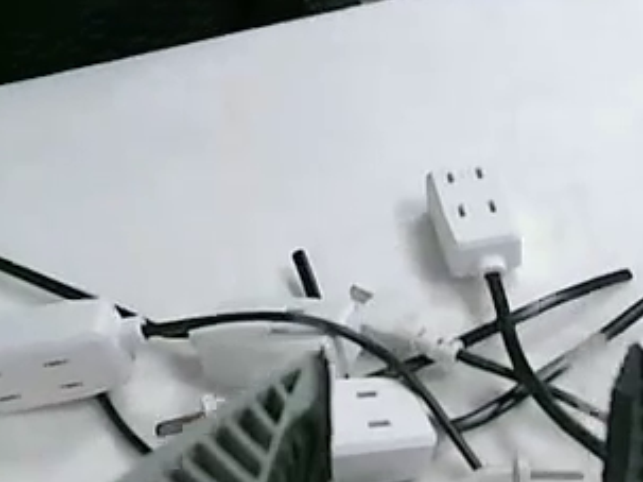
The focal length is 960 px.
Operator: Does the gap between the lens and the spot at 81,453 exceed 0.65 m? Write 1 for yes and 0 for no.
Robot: 0
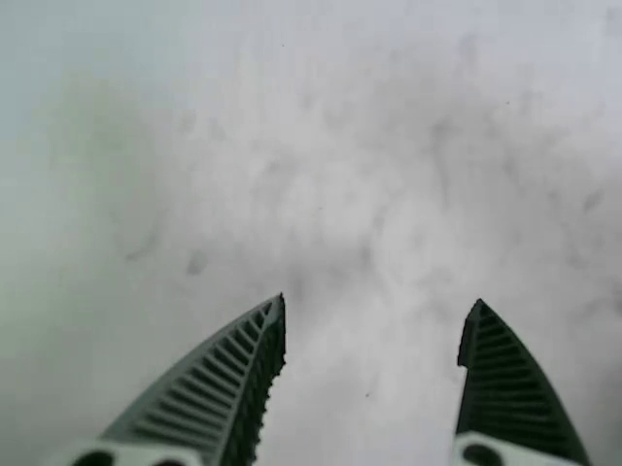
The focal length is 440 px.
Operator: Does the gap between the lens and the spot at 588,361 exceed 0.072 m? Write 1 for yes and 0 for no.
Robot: 1
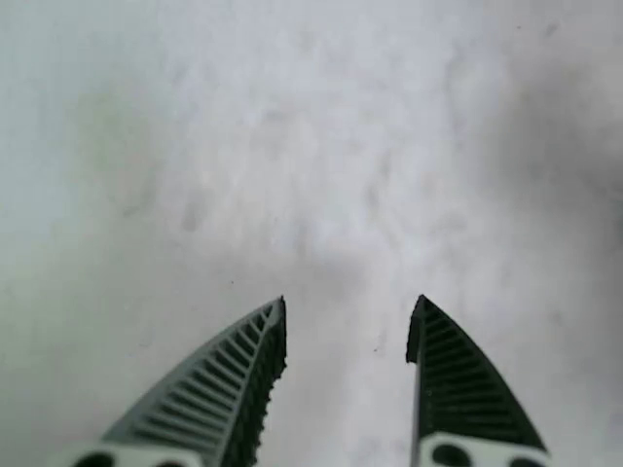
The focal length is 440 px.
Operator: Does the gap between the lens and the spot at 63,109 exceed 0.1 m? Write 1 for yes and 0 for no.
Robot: 1
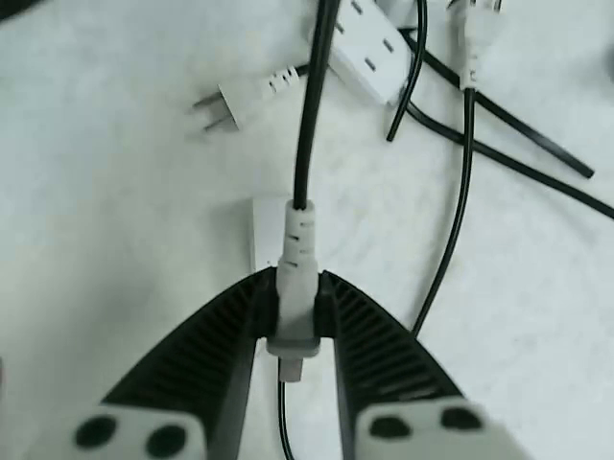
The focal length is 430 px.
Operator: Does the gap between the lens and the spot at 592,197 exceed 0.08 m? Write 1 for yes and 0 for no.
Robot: 1
